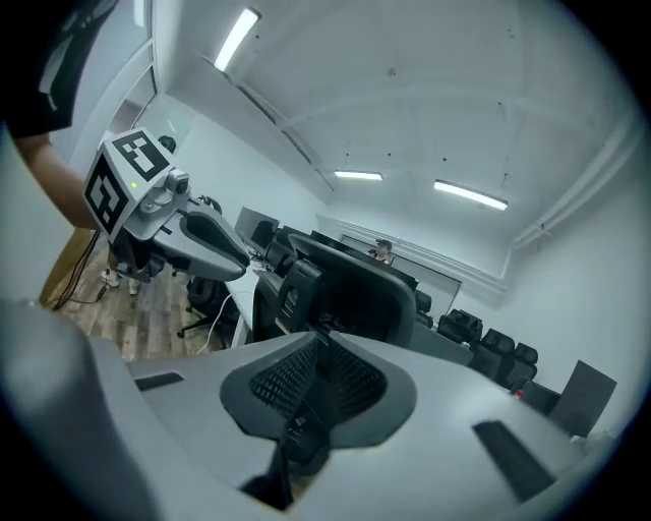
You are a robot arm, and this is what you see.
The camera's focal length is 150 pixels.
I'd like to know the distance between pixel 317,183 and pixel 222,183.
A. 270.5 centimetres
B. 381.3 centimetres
A
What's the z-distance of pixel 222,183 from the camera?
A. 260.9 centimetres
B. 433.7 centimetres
A
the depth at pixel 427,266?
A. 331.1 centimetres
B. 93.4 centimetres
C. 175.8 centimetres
A
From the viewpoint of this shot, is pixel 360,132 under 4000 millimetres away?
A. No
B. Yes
B
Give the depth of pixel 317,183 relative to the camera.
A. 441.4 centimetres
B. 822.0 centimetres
A
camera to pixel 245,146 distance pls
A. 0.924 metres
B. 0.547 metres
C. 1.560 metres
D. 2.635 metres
D
